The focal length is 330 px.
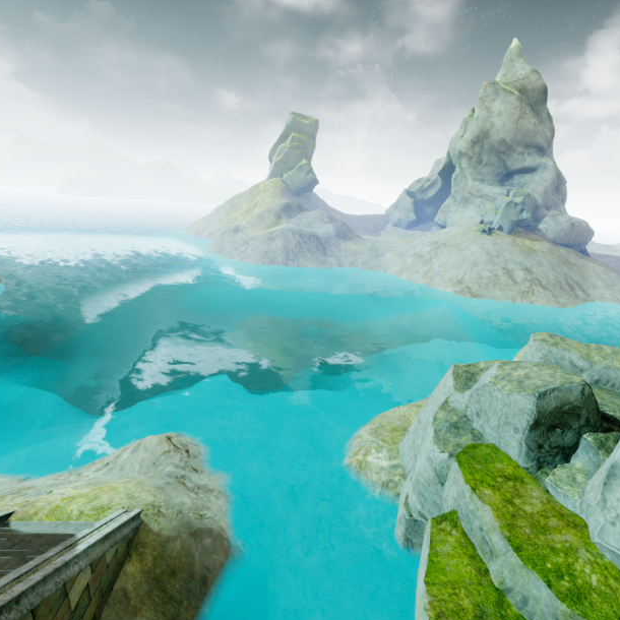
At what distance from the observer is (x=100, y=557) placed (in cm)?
541

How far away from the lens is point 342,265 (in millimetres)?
45189

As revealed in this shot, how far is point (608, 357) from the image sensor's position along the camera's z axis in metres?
8.80

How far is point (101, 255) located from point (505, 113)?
72.9m

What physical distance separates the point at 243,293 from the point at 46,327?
62.4 feet

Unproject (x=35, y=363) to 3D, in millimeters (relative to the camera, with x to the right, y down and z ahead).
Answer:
(-18011, 3474, 21708)

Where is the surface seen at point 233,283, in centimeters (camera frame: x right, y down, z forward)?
(-920, -328, 3929)

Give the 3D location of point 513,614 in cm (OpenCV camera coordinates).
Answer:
(313, 467, 497)

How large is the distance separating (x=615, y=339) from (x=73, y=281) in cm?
7574

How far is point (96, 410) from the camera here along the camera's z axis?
71.7 ft

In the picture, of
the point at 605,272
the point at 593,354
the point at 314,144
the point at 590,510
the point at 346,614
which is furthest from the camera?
the point at 314,144

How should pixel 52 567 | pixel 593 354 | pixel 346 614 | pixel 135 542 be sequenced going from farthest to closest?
pixel 593 354 > pixel 346 614 > pixel 135 542 > pixel 52 567

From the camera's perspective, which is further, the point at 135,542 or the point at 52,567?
the point at 135,542

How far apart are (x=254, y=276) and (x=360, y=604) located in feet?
117

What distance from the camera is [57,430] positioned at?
13.1 meters

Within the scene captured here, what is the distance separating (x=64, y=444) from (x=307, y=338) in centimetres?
2188

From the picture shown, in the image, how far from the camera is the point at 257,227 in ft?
160

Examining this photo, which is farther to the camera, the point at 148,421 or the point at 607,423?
the point at 148,421

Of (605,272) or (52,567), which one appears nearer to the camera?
(52,567)

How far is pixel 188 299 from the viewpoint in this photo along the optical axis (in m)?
37.6

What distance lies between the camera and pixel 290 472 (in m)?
10.8

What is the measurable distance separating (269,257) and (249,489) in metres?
35.4

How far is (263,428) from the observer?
12743 mm
